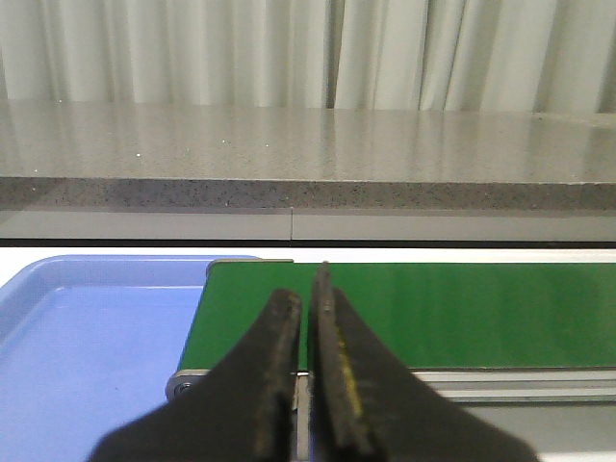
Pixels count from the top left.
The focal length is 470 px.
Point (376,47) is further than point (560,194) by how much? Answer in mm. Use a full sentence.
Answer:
Taking point (560,194) as the reference, point (376,47) is farther away by 518 millimeters.
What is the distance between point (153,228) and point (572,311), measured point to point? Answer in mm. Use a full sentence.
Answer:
As the crow flies, point (153,228) to point (572,311) is 484 millimeters.
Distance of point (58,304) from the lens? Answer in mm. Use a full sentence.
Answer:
Point (58,304) lies at roughly 486 millimeters from the camera.
